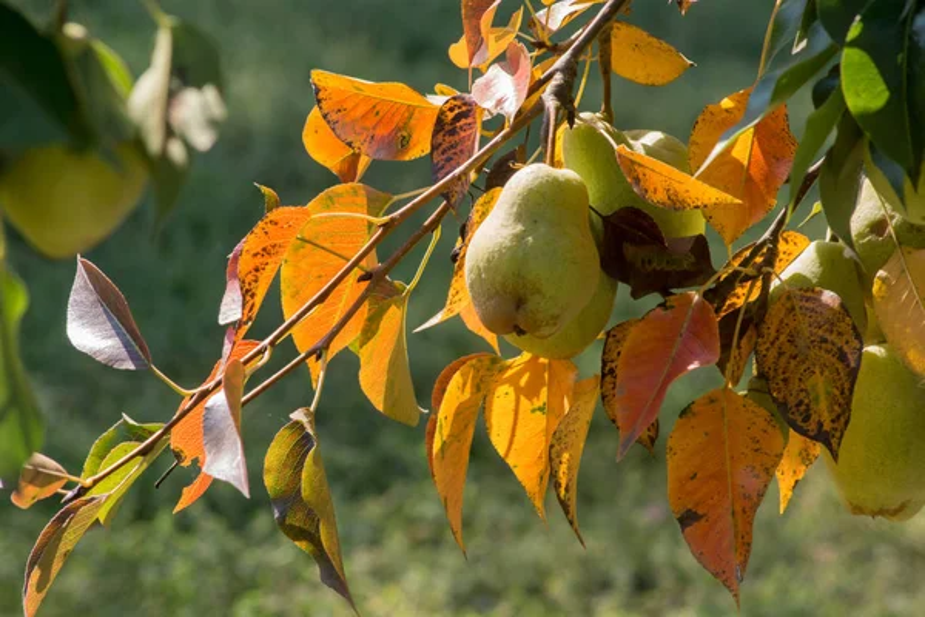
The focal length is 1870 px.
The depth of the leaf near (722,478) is 83.0 centimeters.
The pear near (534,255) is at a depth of 75.6 centimeters.
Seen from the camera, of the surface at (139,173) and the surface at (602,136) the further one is the surface at (602,136).
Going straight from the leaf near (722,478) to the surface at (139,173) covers 38.3 centimeters.
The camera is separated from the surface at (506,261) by 76.1 centimeters.
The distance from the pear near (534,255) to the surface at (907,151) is 15.5 centimeters.
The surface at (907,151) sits 68.8 centimeters from the camera.
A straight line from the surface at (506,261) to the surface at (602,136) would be 13.1 centimeters long.
